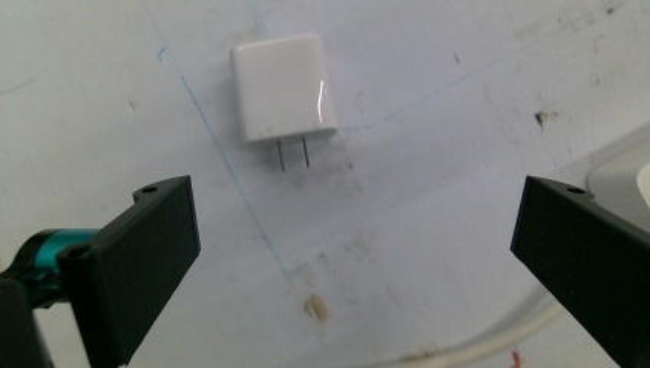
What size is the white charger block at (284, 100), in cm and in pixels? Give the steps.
True size ≈ 4.7 cm
Edges: (276, 41), (290, 136)
Apparent size = √((290 − 276)² + (136 − 41)²) = 96 px
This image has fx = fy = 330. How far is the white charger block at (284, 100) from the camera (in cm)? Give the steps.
Depth = focal length × true size / apparent size = 330 × 4.7 / 96 = 16.2 cm
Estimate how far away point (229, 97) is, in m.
0.18
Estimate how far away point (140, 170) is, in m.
0.18
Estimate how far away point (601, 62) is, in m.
0.19
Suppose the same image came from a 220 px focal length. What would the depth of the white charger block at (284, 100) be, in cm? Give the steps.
Depth = focal length × true size / apparent size = 220 × 4.7 / 96 = 10.8 cm
